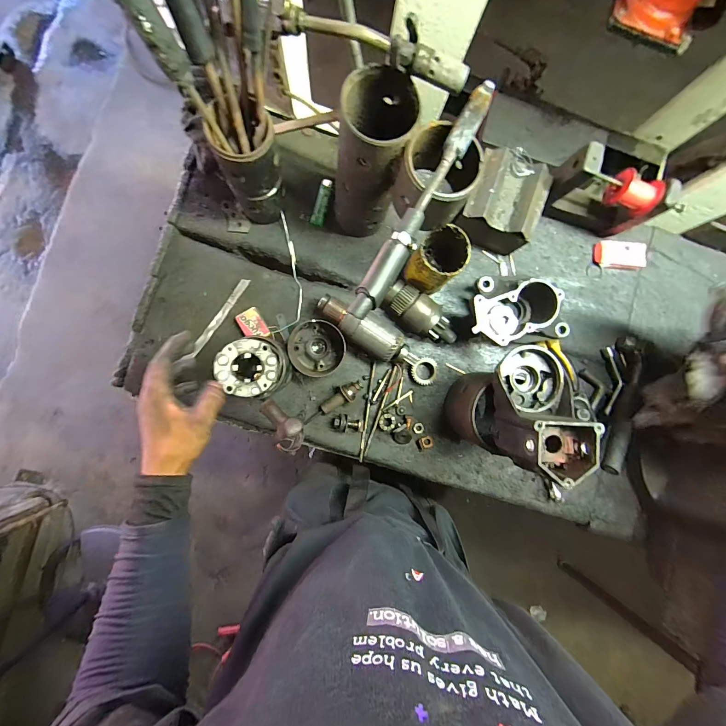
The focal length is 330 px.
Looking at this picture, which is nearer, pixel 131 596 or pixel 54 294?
pixel 131 596

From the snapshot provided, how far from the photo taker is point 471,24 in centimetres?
50.7

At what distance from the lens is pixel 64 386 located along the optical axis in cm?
136.1

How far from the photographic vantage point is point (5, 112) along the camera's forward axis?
1702 mm

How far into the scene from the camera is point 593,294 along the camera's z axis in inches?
24.32

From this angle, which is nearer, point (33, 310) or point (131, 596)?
point (131, 596)

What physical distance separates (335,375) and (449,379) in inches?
8.09

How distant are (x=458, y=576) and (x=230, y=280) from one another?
542 mm

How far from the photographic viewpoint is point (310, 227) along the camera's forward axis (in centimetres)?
56.7

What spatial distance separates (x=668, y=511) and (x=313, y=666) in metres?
0.644

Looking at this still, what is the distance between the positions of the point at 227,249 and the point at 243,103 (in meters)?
0.239

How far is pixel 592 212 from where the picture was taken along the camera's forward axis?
1.871 feet

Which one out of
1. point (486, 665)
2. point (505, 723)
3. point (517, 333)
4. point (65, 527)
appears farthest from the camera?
point (65, 527)

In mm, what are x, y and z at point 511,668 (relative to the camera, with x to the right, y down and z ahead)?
(110, 227, 242)

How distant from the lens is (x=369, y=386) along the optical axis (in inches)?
22.57

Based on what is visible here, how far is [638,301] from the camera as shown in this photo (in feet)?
2.077

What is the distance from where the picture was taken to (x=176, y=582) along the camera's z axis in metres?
0.350

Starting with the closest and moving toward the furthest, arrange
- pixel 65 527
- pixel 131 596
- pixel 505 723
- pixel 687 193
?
pixel 505 723
pixel 131 596
pixel 687 193
pixel 65 527

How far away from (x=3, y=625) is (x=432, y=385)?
6.124 ft

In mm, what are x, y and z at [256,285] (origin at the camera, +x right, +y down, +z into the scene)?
(-181, -132, 556)

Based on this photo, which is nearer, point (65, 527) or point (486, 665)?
point (486, 665)

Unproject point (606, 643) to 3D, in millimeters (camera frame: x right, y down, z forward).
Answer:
(1136, 1312, 1522)

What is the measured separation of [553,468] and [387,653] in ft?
0.915
